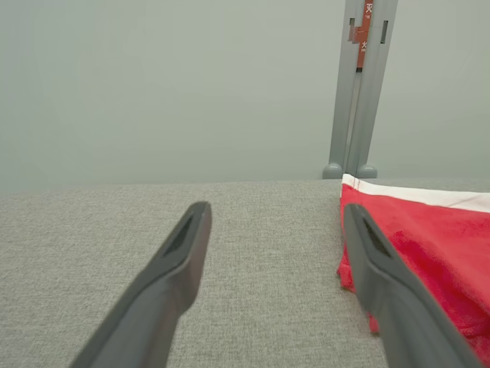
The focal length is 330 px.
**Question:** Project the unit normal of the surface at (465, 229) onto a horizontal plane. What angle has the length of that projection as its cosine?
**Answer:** 79 degrees

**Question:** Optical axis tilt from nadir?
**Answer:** 61 degrees

